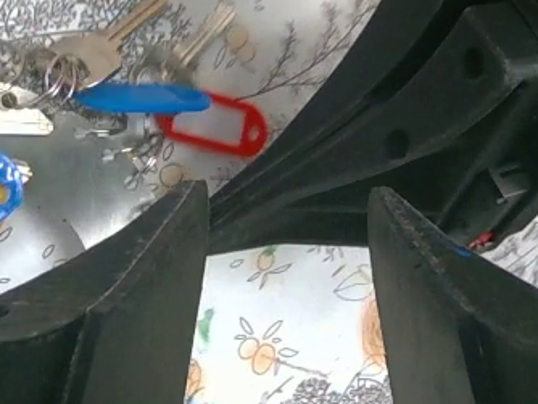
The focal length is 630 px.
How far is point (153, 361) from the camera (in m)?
0.095
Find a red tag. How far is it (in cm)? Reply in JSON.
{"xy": [256, 131], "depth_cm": 26.0}
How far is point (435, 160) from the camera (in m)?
0.186
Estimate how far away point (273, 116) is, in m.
0.265
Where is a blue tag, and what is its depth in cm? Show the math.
Location: (113, 95)
Opposite edges: (74, 98), (210, 98)
Apparent size = 210 − 74 = 136 px
Actual size ≈ 4.8 cm
Depth = focal length × actual size / apparent size = 630 × 4.8 / 136 = 22.2 cm
